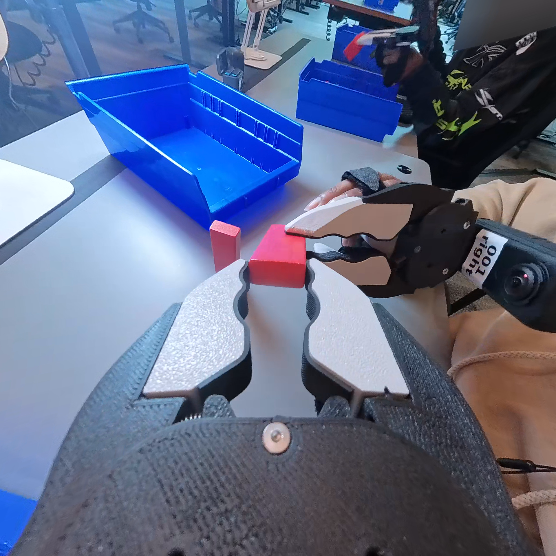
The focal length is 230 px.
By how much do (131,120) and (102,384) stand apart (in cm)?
51.9

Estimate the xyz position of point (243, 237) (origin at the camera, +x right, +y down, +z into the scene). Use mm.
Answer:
(-53, -62, 359)

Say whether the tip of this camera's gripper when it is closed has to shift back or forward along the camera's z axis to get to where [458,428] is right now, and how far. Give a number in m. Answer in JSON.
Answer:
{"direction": "back", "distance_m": 0.089}

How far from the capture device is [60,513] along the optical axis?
4.2 cm

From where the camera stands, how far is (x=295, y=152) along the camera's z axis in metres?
0.397

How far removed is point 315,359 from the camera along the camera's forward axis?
0.235ft

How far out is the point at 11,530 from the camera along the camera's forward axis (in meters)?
0.160

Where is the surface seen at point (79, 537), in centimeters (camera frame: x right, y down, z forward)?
(-3.2, 4.2, 3.7)

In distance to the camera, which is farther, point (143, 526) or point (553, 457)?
point (553, 457)

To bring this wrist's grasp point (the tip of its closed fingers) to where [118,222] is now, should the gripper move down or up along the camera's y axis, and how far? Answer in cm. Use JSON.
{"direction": "up", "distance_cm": 7.2}

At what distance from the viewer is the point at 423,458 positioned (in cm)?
4.7

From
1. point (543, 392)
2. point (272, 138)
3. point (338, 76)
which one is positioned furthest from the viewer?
point (338, 76)

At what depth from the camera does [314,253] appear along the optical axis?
7.01 inches

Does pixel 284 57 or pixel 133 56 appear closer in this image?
pixel 284 57

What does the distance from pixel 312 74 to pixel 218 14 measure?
4.345 m

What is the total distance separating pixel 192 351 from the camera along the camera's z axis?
73 millimetres

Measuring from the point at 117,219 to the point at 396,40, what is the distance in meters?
0.706

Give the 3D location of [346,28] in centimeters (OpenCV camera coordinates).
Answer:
(31.8, -116.0, 108.5)

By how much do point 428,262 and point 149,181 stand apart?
16.06 inches

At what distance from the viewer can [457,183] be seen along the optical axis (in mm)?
886

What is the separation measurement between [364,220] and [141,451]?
6.57 inches

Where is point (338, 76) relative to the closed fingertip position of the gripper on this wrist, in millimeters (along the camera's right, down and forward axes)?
(193, -628, 594)

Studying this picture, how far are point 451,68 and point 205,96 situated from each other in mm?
969

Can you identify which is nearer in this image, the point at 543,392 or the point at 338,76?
the point at 543,392

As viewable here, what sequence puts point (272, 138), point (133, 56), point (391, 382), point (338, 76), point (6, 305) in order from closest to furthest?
1. point (391, 382)
2. point (6, 305)
3. point (272, 138)
4. point (338, 76)
5. point (133, 56)

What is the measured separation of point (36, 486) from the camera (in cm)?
18.3

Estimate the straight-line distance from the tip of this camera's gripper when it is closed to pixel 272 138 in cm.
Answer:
35.7
